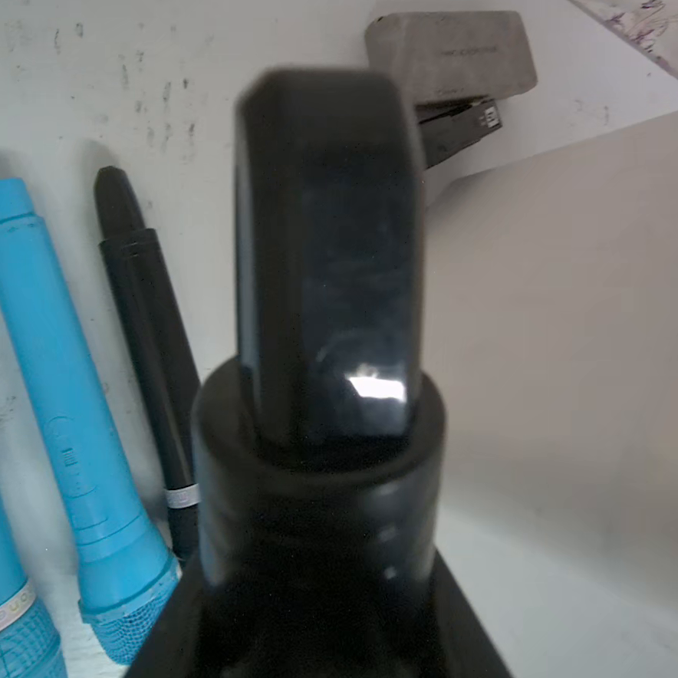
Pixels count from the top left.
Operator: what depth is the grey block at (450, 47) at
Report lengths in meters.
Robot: 0.406 meters
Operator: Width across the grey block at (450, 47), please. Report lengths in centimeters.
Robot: 6.6 centimeters
